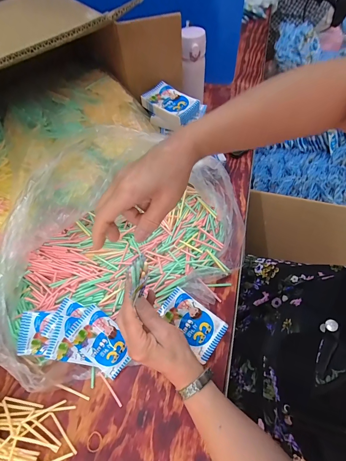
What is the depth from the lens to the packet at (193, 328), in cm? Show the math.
Opposite edges: (162, 303), (217, 345)
Real size across the line of sight ≈ 11.6 cm
Size in pixels = √((217 - 162)² + (345 - 303)²) = 69 px
Focal length ≈ 270 px
Distance from the camera = focal length × real size / size in pixels = 270 × 11.6 / 69 = 45.4 cm
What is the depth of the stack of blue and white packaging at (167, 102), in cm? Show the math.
Opposite edges: (143, 94), (193, 120)
Real size across the line of sight ≈ 12.1 cm
Size in pixels = √((193 - 143)² + (120 - 94)²) = 56 px
Distance from the camera = focal length × real size / size in pixels = 270 × 12.1 / 56 = 58.3 cm
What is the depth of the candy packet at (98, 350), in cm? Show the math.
Opposite edges: (61, 302), (125, 366)
Real size across the line of sight ≈ 14.5 cm
Size in pixels = √((125 - 61)² + (366 - 302)²) = 91 px
Distance from the camera = focal length × real size / size in pixels = 270 × 14.5 / 91 = 43.0 cm
